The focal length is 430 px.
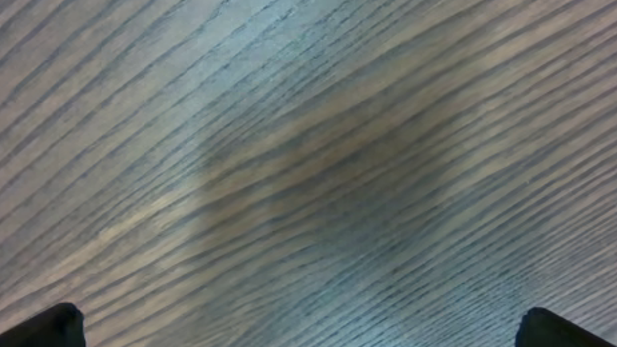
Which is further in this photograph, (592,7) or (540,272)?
(540,272)

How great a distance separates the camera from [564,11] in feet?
0.543

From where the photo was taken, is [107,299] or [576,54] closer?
[576,54]

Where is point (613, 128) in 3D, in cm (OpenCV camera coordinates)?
(12.5, -1.8, 17.5)

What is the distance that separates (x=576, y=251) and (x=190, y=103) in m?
0.177

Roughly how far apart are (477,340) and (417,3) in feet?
0.494

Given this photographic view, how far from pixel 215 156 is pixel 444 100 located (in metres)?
0.097

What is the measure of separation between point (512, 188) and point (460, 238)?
30mm

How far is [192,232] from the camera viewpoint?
191 millimetres

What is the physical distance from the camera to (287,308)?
0.647 feet

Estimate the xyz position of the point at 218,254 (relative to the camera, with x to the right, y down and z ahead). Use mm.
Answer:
(-40, 36, 193)

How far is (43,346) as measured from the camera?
0.255 feet

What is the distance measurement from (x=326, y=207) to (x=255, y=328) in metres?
0.067

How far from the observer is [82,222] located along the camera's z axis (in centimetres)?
19.2

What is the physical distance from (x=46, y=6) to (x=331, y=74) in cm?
11.8

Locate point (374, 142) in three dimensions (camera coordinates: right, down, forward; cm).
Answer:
(2.7, -1.3, 17.9)

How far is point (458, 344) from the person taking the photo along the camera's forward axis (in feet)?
0.651

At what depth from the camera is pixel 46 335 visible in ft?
0.260

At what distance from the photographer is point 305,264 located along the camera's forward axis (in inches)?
7.56

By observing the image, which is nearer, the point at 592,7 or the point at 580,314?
the point at 592,7

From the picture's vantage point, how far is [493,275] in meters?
0.190
